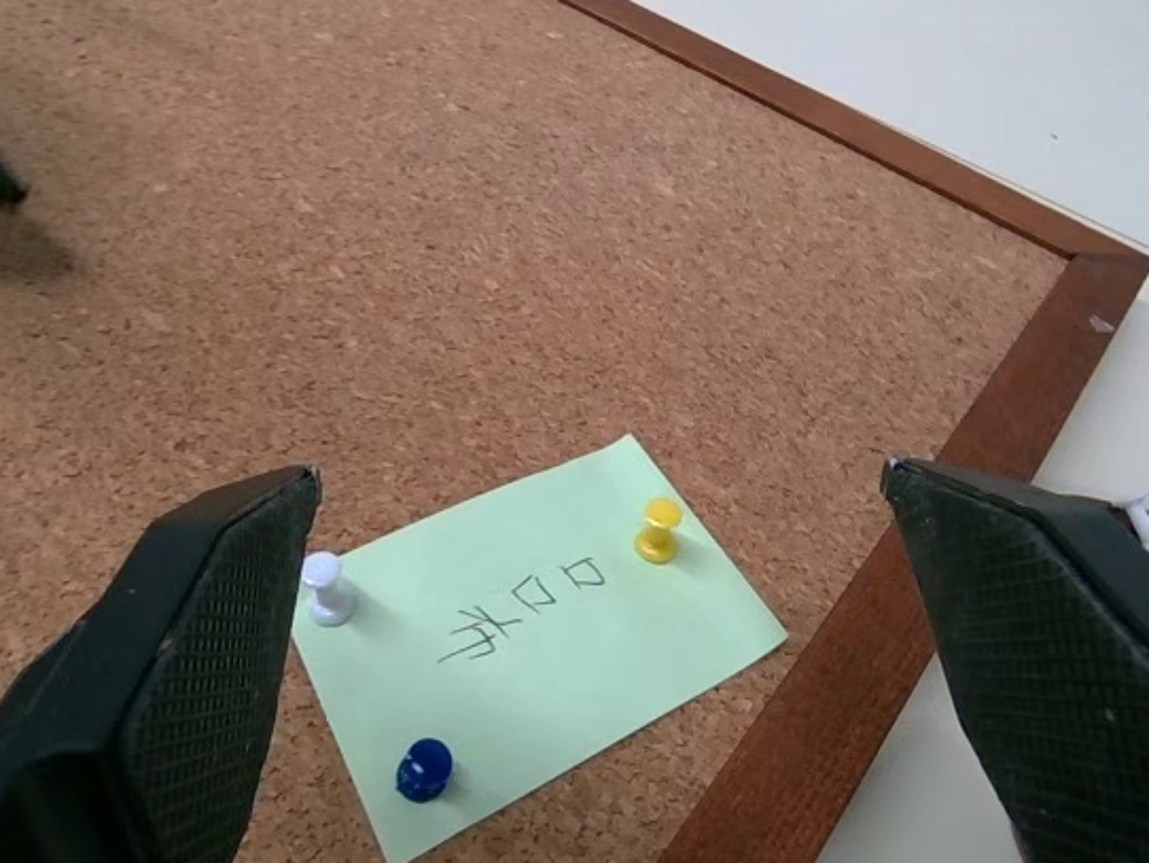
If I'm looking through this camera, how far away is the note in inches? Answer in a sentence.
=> The estimated depth of the note from the camera is 5.5 in.
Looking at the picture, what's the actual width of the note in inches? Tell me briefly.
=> The real width of the note is roughly 2.0 in.
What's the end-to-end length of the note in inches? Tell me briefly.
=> Tip to tip, the note measures about 3.0 in.
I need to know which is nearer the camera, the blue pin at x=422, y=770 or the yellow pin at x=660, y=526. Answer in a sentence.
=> Between the blue pin at x=422, y=770 and the yellow pin at x=660, y=526, the one closer to the camera is the blue pin.
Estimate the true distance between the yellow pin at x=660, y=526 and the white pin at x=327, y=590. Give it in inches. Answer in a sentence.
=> As the crow flies, the yellow pin at x=660, y=526 to the white pin at x=327, y=590 is 2.3 in.
